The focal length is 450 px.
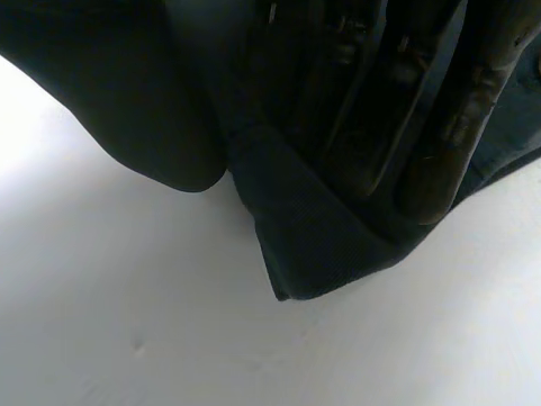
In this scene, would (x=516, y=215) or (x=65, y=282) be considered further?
(x=516, y=215)

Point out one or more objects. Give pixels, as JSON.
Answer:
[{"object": "cloth", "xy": [314, 236]}]

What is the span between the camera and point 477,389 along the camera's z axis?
135 millimetres

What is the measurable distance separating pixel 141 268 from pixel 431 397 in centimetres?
9.3

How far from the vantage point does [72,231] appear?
11.9 cm

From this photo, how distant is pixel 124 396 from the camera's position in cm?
11.0

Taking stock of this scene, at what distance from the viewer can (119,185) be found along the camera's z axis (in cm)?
12.6

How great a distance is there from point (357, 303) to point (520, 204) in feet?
0.27

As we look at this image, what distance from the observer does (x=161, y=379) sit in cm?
11.3

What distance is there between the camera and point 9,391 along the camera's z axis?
10.5 centimetres

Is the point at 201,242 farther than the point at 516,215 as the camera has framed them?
No

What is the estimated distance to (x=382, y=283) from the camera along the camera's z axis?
0.14 metres

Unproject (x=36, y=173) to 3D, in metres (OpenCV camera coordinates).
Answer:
(-0.063, -0.008, 0.122)

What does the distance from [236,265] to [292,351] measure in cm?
2.9

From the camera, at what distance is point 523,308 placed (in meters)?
0.15

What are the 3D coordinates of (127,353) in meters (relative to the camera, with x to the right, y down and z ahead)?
(-0.036, 0.038, 0.113)

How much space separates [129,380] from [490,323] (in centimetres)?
11.4
